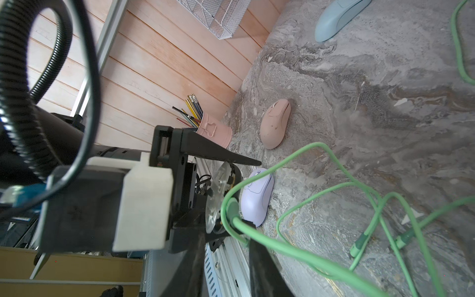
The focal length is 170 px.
Query: Where is the pink mouse at column 275, row 124 left-right relative to the gripper fingers, and how far in mm?
Result: 97 millimetres to the right
Query: Along the approach axis, how far is the pink mouse at column 275, row 124 ahead of the jaws in mm?
Result: 269 millimetres
